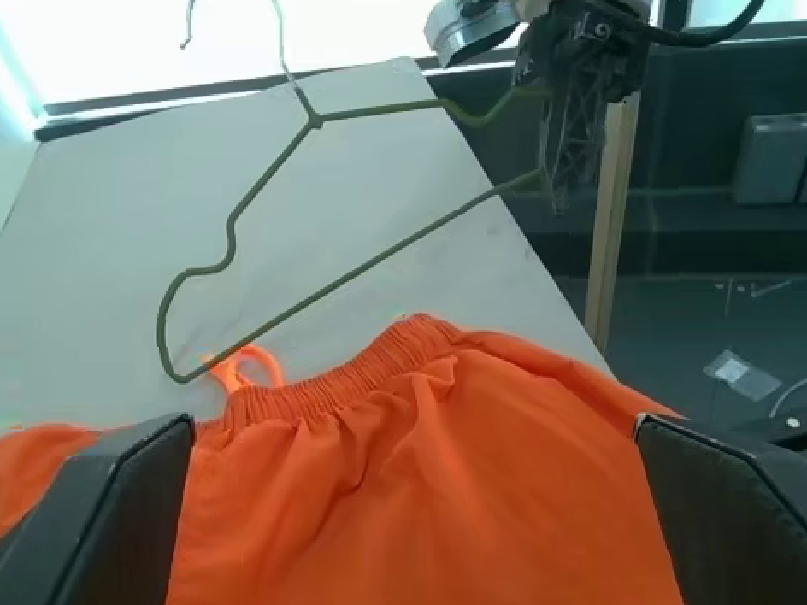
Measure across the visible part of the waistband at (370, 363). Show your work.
Physical size ≈ 12.6 cm
Opposite edges: (216, 430), (455, 327)
Apparent size = sqrt((455 - 216)^2 + (430 - 327)^2) = 260 px
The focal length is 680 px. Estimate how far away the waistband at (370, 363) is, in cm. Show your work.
Distance from the camera = focal length * physical size / apparent size = 680 * 12.6 / 260 = 33.0 cm
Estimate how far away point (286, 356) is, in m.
0.39
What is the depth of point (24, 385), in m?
0.43
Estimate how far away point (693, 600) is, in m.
0.09
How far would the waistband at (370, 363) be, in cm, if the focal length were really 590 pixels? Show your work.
Distance from the camera = focal length * physical size / apparent size = 590 * 12.6 / 260 = 28.6 cm
